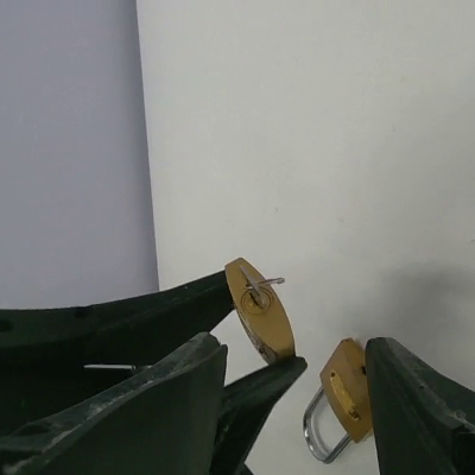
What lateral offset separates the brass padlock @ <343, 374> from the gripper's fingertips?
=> Right by 1.2 inches.
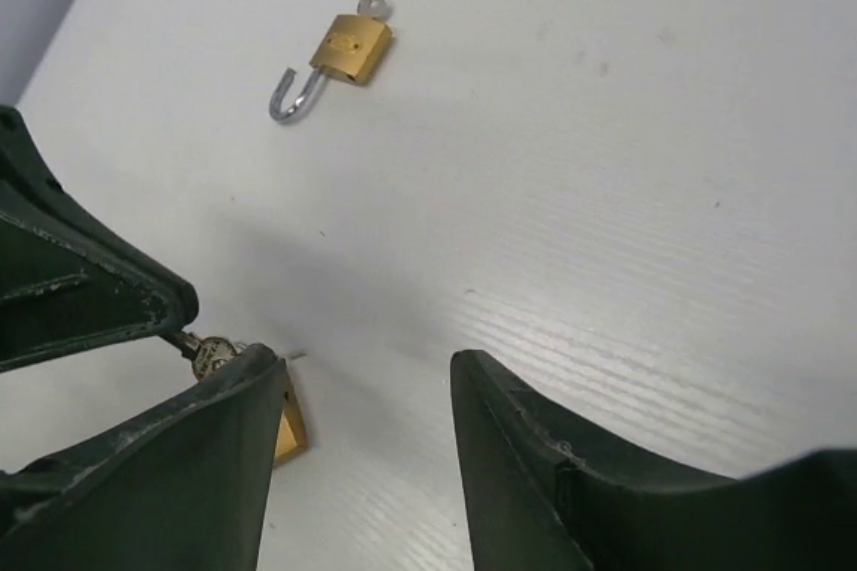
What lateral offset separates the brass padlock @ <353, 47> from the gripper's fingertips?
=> Left by 0.5 inches.
